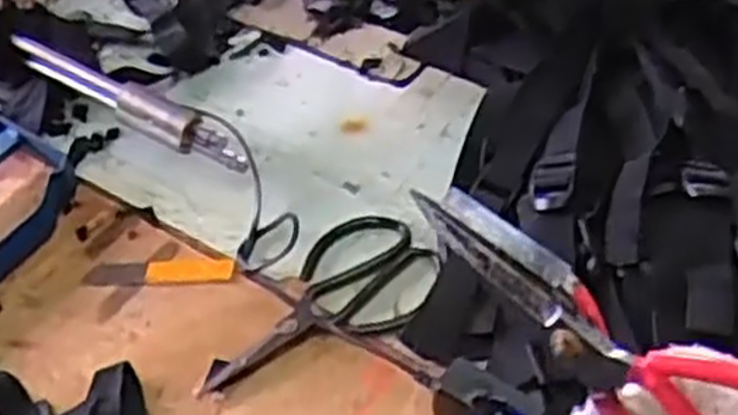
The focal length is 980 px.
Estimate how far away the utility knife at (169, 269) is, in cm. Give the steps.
Opposite edges: (85, 276), (237, 267)
True size parallel to the image plane ≈ 11.1 cm
Size in the image = sqrt((237 - 85)^2 + (276 - 267)^2) = 152 px
Depth = focal length * true size / size in the image = 980 * 11.1 / 152 = 71.6 cm
